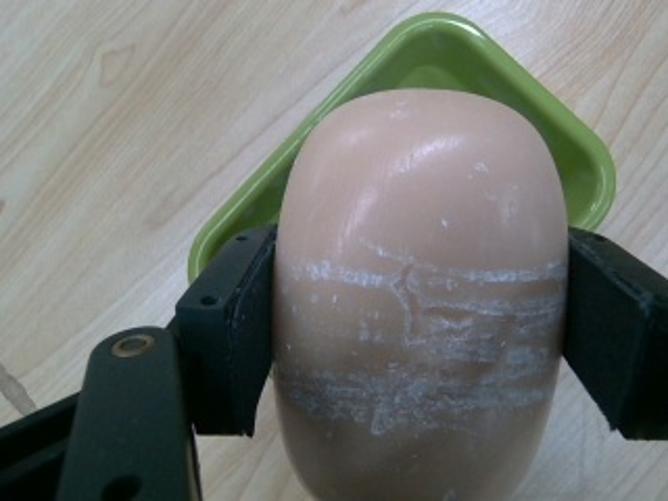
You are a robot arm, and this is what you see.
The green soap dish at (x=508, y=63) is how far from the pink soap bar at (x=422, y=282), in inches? ~4.4 inches
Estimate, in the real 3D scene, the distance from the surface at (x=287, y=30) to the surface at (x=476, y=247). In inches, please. Just about 6.0 inches.
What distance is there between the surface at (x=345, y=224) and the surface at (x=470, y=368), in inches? Around 1.2 inches.
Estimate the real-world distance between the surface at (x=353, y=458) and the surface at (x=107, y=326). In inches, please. They're about 5.9 inches apart.
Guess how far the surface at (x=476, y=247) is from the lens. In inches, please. Approximately 2.6 inches.
